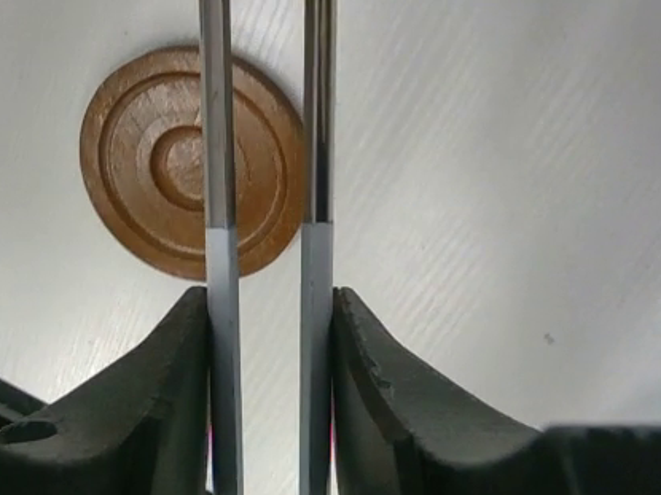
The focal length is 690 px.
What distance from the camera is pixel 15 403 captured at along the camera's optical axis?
0.403 meters

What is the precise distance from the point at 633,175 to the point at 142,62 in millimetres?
205

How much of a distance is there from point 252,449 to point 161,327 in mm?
276

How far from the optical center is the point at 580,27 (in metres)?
0.259

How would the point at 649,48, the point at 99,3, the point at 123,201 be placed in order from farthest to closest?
1. the point at 123,201
2. the point at 99,3
3. the point at 649,48

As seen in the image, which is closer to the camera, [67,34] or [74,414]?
[74,414]

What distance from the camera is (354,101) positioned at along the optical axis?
286mm

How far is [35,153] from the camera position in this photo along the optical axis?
32.6 cm

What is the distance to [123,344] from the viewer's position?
0.365 meters

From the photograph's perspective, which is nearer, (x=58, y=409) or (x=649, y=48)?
(x=58, y=409)

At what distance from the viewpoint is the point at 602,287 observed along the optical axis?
300 millimetres

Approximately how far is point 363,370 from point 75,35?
25.7 cm

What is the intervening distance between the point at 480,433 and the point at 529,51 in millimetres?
221

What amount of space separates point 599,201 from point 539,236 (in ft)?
0.090

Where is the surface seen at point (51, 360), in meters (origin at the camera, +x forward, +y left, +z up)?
(0.381, 0.158, -0.064)

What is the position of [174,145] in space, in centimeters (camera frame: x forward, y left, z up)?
(30.3, 7.0, 4.6)

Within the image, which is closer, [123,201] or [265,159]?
[265,159]

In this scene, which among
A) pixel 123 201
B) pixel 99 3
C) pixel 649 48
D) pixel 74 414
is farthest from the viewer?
pixel 123 201

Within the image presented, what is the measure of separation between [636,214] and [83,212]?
25.0 centimetres

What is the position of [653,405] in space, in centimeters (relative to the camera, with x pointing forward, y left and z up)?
(31.9, -14.3, -7.0)

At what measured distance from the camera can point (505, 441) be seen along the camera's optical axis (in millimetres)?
72

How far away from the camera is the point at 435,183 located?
0.295 metres

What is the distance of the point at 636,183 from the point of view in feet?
0.917
